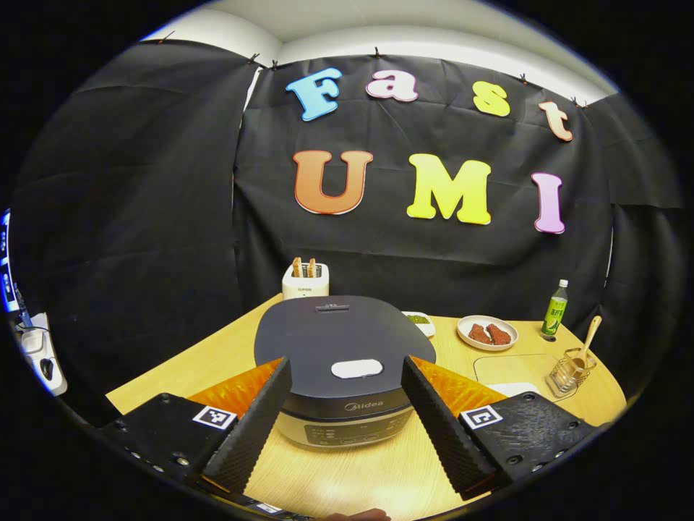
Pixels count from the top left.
Prompt: Range to the spot at pixel (300, 339)? No need to be exact.
Response: about 24 centimeters

Prompt: The spot at pixel (512, 383) and the spot at pixel (394, 132): which one is nearer to the camera?
Response: the spot at pixel (512, 383)

Prompt: Find which of the spot at pixel (270, 205) and the spot at pixel (230, 365) lies farther from the camera.
Response: the spot at pixel (270, 205)

Prompt: Estimate, in the real 3D scene, the distance from the spot at pixel (394, 132) to the spot at pixel (310, 401). No need to be exact.
Response: about 91 centimeters

Prompt: How far does the spot at pixel (481, 354) lie from the point of view of this shot? No need to be exact.
Response: about 44 centimeters

Prompt: Along the viewing direction, how far away is the spot at pixel (310, 401)? No need to be exact.
Response: about 15 centimeters

